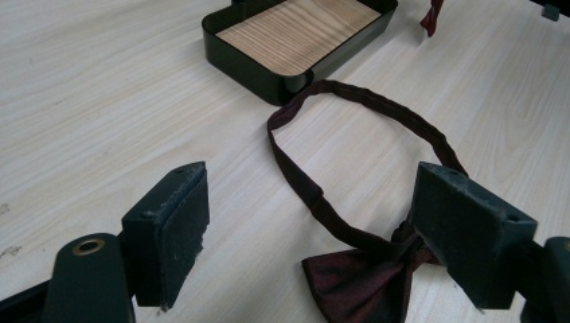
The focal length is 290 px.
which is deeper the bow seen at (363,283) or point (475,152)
point (475,152)
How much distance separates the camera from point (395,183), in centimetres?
20.6 centimetres
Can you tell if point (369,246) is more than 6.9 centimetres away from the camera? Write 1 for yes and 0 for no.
1
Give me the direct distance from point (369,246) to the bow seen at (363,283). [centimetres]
2.0 centimetres
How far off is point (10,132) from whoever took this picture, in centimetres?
18.3 centimetres
